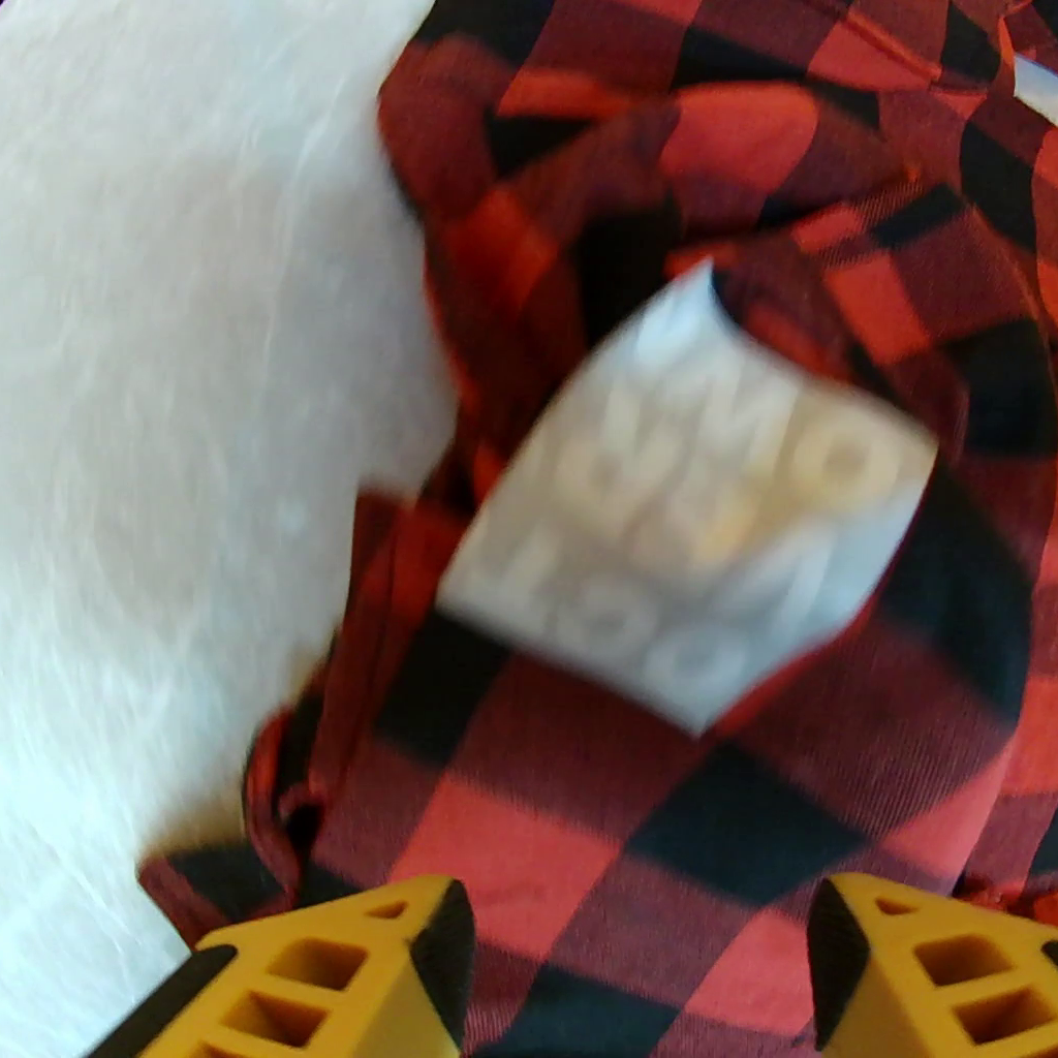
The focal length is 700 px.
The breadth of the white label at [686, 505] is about 5.2 centimeters.
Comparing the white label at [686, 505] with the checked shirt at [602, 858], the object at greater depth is the checked shirt.
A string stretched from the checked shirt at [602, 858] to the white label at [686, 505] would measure 7.2 centimeters.
